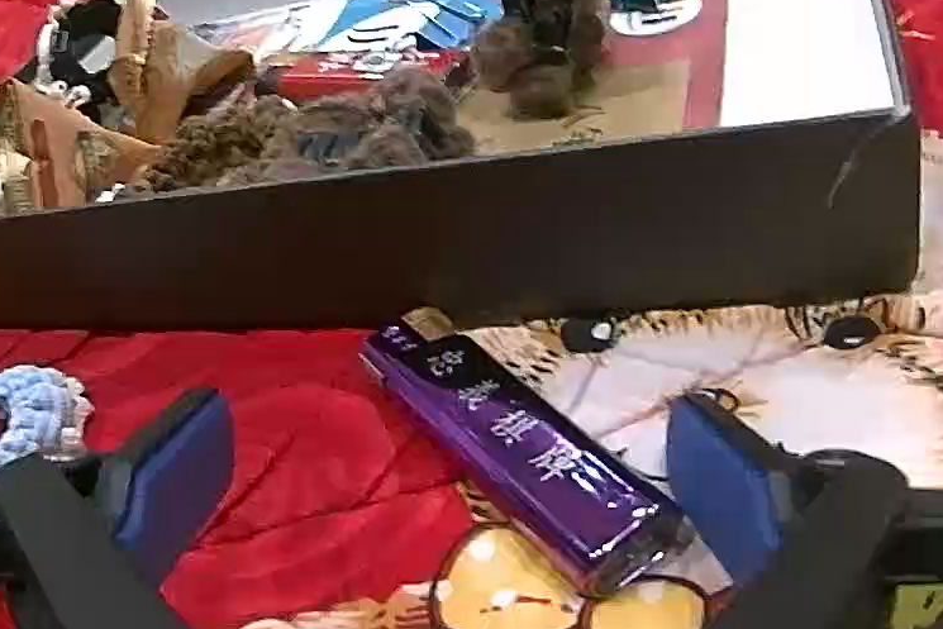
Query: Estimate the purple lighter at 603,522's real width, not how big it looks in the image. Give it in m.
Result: about 0.020 meters
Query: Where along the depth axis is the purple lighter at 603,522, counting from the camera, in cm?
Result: about 14.5 centimeters
